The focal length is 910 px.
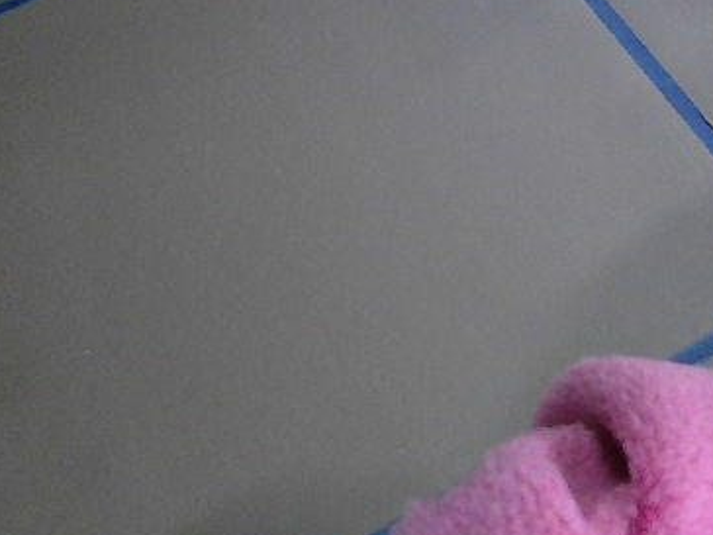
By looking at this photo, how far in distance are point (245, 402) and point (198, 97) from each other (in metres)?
0.17

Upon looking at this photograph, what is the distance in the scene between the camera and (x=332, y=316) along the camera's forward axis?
0.43m

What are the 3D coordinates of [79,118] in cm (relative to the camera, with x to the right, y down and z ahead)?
(-15.1, -8.3, 51.3)

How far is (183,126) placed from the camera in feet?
1.62

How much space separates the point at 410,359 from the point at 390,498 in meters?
0.06

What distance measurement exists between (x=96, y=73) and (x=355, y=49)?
150 millimetres

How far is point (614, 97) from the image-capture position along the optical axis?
1.423 feet

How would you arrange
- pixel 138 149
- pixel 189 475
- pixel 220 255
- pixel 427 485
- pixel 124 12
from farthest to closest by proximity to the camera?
pixel 124 12
pixel 138 149
pixel 220 255
pixel 189 475
pixel 427 485

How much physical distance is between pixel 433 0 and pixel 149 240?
0.20 meters

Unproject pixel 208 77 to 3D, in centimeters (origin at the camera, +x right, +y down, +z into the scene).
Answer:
(-8.1, -10.4, 50.0)

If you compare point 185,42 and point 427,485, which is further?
point 185,42

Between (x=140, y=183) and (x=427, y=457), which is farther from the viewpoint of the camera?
(x=140, y=183)

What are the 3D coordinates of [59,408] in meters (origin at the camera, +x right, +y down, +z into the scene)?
(-0.139, 0.066, 0.455)

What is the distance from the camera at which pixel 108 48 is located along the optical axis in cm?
52.5

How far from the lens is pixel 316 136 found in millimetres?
470

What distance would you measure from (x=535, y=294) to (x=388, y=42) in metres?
0.16

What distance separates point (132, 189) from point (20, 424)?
12.5cm

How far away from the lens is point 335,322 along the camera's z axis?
433 mm

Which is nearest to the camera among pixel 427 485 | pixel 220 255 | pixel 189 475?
pixel 427 485

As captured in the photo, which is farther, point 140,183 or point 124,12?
point 124,12

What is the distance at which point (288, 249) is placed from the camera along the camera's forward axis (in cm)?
45.2

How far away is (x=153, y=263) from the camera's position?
0.47 m

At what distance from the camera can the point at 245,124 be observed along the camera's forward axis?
1.584ft
